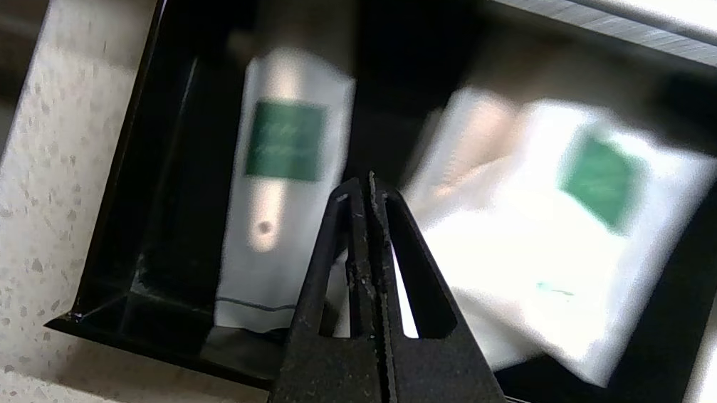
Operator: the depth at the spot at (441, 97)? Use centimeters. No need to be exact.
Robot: Estimated at 18 cm.
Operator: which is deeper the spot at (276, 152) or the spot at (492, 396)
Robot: That's the spot at (276, 152).
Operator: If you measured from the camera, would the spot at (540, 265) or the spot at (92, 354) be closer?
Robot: The spot at (540, 265), I think.
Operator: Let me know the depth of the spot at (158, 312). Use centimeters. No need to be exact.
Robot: Around 17 cm.
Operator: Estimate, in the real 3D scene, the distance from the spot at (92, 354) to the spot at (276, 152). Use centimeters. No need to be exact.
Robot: It's about 11 cm.
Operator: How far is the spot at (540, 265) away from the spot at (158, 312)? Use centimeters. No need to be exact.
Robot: It's about 14 cm.
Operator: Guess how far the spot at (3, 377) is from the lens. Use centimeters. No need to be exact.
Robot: I'd say 18 cm.
